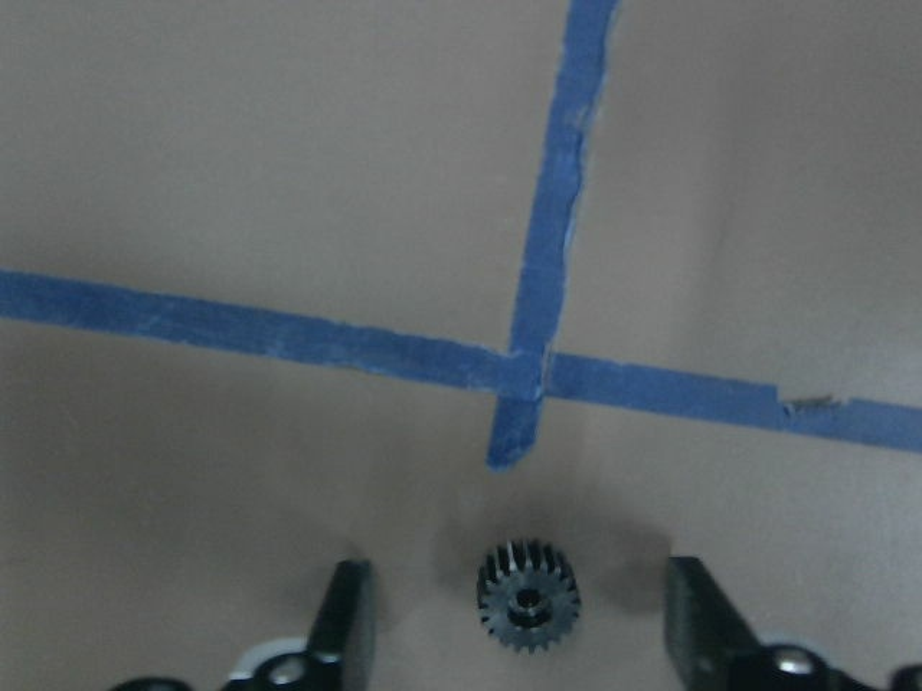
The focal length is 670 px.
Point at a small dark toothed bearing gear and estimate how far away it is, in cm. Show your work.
Pixel: (526, 583)
Edges: (515, 540), (538, 645)
Span in the image = sqrt((538 - 515)**2 + (645 - 540)**2) = 107 px
Actual span ~ 2.2 cm
Distance from the camera = focal length * actual span / span in the image = 670 * 2.2 / 107 = 13.8 cm
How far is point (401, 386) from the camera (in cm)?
14.3
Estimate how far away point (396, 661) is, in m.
0.155
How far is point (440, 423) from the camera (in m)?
0.144
